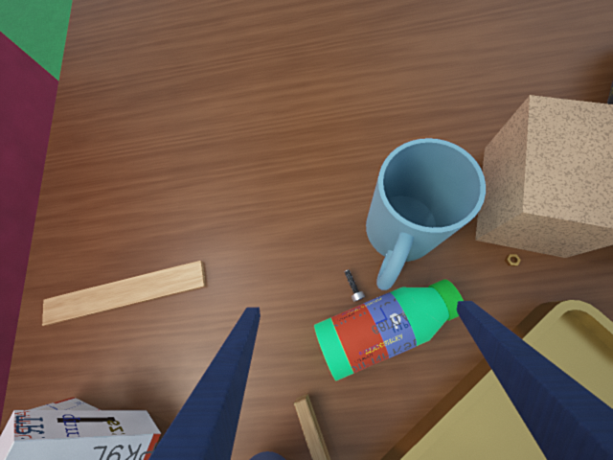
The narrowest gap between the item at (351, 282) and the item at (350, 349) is 0.7cm.
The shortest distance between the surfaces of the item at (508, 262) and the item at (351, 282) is 12.9cm.
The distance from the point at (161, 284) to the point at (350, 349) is 18.9cm.
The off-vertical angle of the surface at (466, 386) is 1 deg.
